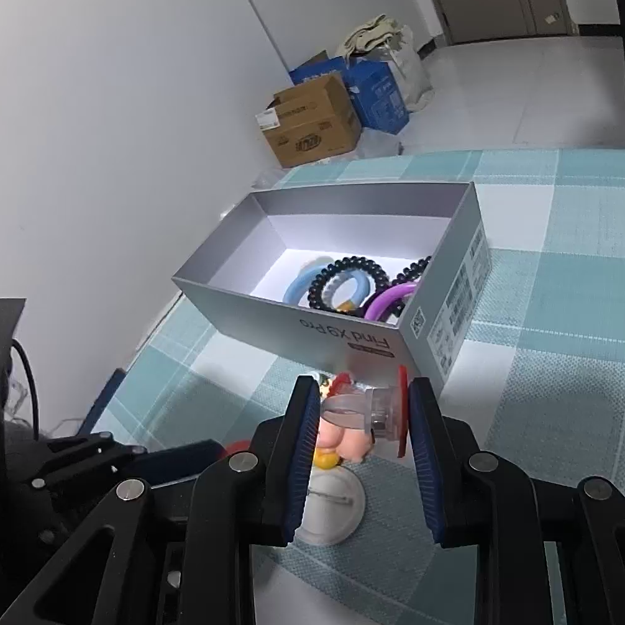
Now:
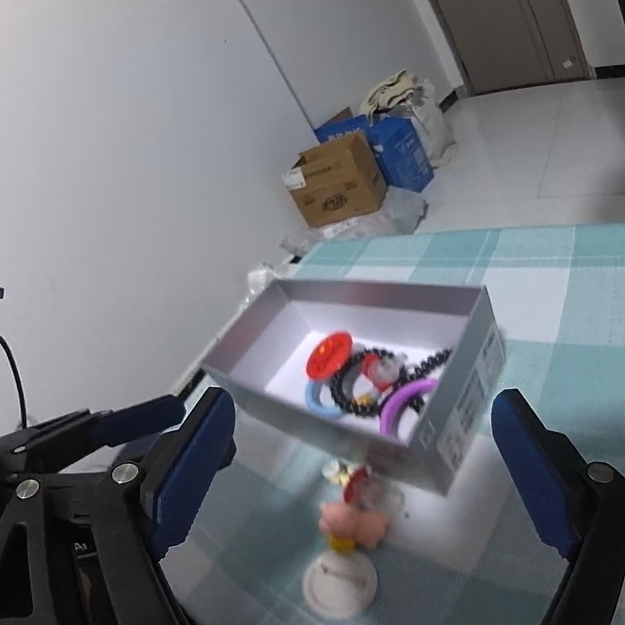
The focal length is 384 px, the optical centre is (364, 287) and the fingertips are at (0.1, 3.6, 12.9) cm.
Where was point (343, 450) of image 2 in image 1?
[324, 359]
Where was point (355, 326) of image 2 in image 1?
[333, 237]
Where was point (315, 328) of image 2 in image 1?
[292, 244]
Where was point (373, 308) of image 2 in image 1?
[353, 215]
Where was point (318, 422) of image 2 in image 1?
[299, 317]
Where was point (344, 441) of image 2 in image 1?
[325, 347]
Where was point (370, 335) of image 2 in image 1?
[350, 245]
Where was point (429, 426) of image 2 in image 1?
[420, 314]
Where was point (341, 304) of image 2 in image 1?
[320, 214]
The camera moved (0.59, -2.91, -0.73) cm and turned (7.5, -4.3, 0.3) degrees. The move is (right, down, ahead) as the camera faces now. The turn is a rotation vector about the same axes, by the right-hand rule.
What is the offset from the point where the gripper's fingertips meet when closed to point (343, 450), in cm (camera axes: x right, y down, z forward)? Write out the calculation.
Same point in image 1: (324, 359)
Lens distortion: too large to triangulate
Depth ≈ 20.0 cm
Right of the camera ≈ -1.2 cm
Down from the camera ≈ 9.1 cm
Offset = (right, down, depth) − fingertips = (-1.2, 9.1, 20.0) − (0.1, 3.6, 12.9) = (-1.3, 5.5, 7.1) cm
Between the fingers? no
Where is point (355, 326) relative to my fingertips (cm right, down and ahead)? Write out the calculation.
Same point in image 1: (333, 237)
Lens distortion: small
Without the rotation = (333, 237) rotated by (-7.5, 4.3, -0.3) degrees = (362, 288)
Parallax in y = 288 − 326 = -38 px
Pixels from centre = 288 − 287 = 1 px
Depth = (focal length × move down − pixels from centre × move ahead) ÷ parallax = (384 × (-2.91) − 1 × (-0.73)) ÷ (-38) = (-1117.44 − (-0.73)) ÷ (-38) = -1116.71 ÷ (-38) = 29.4 cm
Right of the camera = (x − centre x) × depth ÷ focal length = (355 − 364) × 29.4 ÷ 384 = -0.7 cm
Down from the camera = (y − centre y) × depth ÷ focal length = (326 − 287) × 29.4 ÷ 384 = 3.0 cm
Offset = (right, down, depth) − fingertips = (-0.7, 3.0, 29.4) − (0.1, 3.6, 12.9) = (-0.8, -0.6, 16.5) cm
Between the fingers? no
